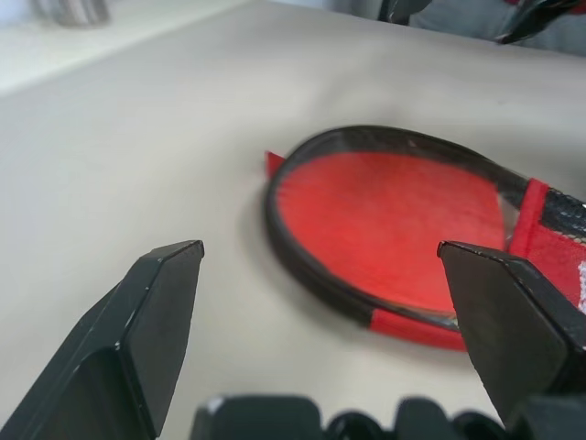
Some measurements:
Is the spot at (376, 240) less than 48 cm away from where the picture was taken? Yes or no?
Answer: Yes.
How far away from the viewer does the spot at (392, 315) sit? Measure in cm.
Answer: 19.1 cm or so.
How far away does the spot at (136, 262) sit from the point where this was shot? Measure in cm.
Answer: I'd estimate 7.7 cm.
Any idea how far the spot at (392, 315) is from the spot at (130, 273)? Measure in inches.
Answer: Straight line: 5.9 in.
